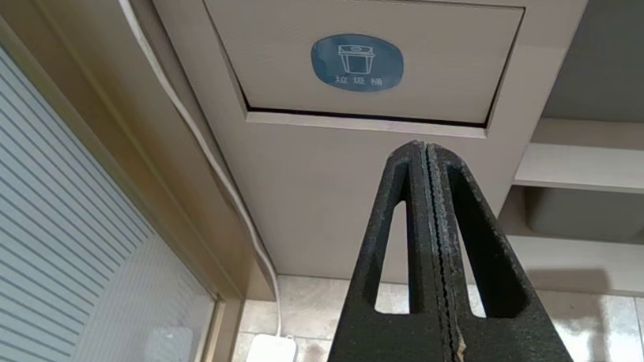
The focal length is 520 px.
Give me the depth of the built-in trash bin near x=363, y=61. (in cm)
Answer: 56.1cm, roughly.
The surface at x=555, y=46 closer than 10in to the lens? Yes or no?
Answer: No
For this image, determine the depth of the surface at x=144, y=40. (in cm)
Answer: Close to 47.3cm.
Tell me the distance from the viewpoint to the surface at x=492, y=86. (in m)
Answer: Approximately 0.561m.
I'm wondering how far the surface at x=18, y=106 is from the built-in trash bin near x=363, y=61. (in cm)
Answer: roughly 32.3cm
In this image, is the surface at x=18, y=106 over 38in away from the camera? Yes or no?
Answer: No
